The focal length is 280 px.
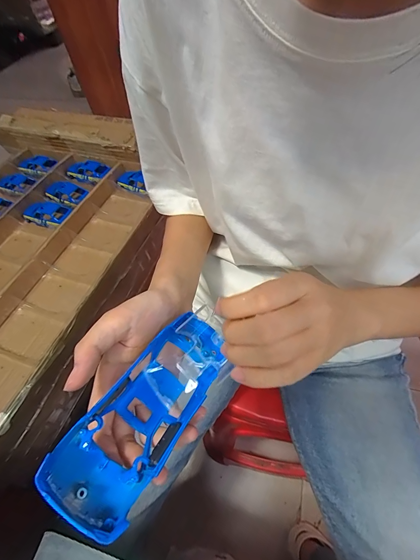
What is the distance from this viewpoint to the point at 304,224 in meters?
0.247

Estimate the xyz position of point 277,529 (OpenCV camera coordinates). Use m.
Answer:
(0.171, 0.631, 0.707)

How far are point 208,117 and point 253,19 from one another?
0.072 metres

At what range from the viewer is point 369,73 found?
0.528ft

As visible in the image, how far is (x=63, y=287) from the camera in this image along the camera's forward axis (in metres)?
0.538

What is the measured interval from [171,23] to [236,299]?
192mm

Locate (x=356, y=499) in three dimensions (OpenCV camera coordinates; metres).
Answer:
(0.180, 0.269, 0.341)

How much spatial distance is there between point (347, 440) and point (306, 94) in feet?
1.308

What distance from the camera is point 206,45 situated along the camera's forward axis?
7.73 inches

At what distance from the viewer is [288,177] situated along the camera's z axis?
0.227 metres

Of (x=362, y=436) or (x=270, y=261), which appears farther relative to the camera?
(x=362, y=436)

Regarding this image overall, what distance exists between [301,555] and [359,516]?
478 mm

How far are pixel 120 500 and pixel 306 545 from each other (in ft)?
2.513

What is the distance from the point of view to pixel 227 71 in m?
0.197

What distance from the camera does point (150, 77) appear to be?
0.233m

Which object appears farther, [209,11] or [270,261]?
[270,261]

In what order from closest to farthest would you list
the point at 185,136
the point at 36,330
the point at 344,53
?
the point at 344,53
the point at 185,136
the point at 36,330

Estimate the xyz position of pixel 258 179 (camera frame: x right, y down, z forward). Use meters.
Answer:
(0.042, -0.086, 0.242)

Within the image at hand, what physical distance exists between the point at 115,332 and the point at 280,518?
830mm

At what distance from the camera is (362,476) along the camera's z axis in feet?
1.133

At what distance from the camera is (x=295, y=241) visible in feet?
0.872

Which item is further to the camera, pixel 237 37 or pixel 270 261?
pixel 270 261

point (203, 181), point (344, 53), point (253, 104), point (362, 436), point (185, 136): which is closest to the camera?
point (344, 53)
